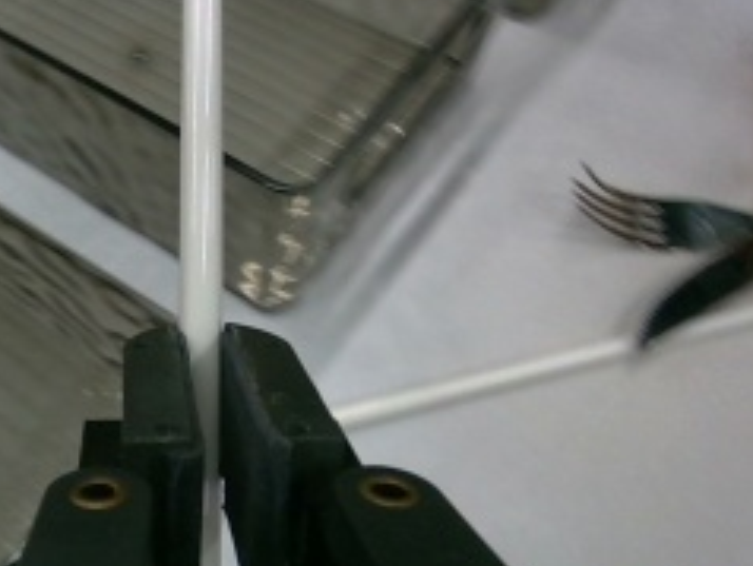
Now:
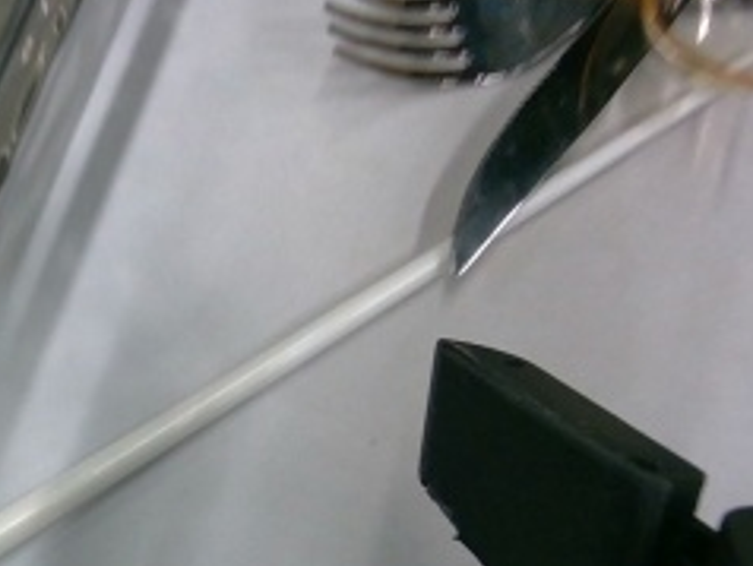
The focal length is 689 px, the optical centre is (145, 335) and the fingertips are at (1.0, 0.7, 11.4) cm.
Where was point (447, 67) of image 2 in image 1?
[651, 239]
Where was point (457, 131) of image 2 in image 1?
[649, 275]
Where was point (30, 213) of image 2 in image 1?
[357, 259]
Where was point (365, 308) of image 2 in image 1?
[564, 361]
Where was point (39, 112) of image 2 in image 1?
[374, 203]
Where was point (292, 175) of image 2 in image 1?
[530, 276]
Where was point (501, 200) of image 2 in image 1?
[676, 319]
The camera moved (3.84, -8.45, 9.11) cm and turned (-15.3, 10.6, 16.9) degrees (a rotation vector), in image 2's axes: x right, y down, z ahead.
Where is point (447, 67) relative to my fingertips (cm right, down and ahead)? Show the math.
In image 1: (651, 239)
Lens distortion: small
Corrected for the turn = (651, 239) rotated by (15.3, -10.6, -16.9) degrees = (442, -65)
Parallax in y = -65 − 67 = -132 px
Pixels from centre = -65 − 335 = -400 px
Depth = (focal length × move down − pixels from centre × move ahead) / parallax = (689 × (-8.45) − (-400) × 9.11) / (-132) = (-5822.05 − (-3644)) / (-132) = -2178.05 / (-132) = 16.5 cm
Right of the camera = (x − centre x) × depth / focal length = (447 − 145) × 16.5 / 689 = 7.2 cm
Down from the camera = (y − centre y) × depth / focal length = (67 − 335) × 16.5 / 689 = -6.4 cm
From the fingertips = (right, down, depth) − fingertips = (7.2, -6.4, 16.5) − (1.0, 0.7, 11.4) = (6.2, -7.1, 5.1) cm
Between the fingers? no
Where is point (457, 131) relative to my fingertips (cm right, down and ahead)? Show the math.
In image 1: (649, 275)
Lens distortion: small
Corrected for the turn = (649, 275) rotated by (15.3, -10.6, -16.9) degrees = (445, -27)
Parallax in y = -27 − 131 = -158 px
Pixels from centre = -27 − 335 = -362 px
Depth = (focal length × move down − pixels from centre × move ahead) / parallax = (689 × (-8.45) − (-362) × 9.11) / (-158) = (-5822.05 − (-3297.82)) / (-158) = -2524.23 / (-158) = 16.0 cm
Right of the camera = (x − centre x) × depth / focal length = (457 − 145) × 16.0 / 689 = 7.2 cm
Down from the camera = (y − centre y) × depth / focal length = (131 − 335) × 16.0 / 689 = -4.7 cm
From the fingertips = (right, down, depth) − fingertips = (7.2, -4.7, 16.0) − (1.0, 0.7, 11.4) = (6.2, -5.4, 4.6) cm
Between the fingers? no
